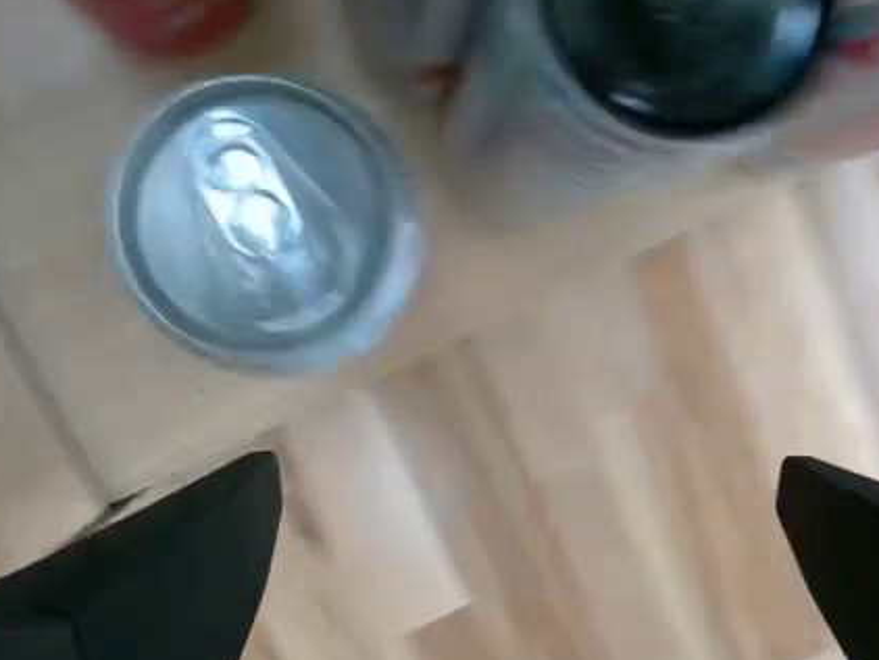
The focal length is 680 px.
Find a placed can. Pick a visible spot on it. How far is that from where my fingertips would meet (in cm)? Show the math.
Where the fingertips would meet: pixel (549, 479), depth ~ 10.9 cm
Placed can: pixel (265, 225), depth ~ 13.1 cm
Forward = object depth - fingertip depth = 13.1 - 10.9 = 2.2 cm
Right of the fingertips ~ -5.3 cm
Down from the fingertips ~ -4.6 cm
Straight-line distance = sqrt(forward**2 + right**2 + down**2) = sqrt(2.2**2 + (-5.3)**2 + (-4.6)**2) = 7.4 cm
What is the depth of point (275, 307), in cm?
13.3
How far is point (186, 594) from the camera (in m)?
0.077
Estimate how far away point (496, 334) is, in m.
0.307
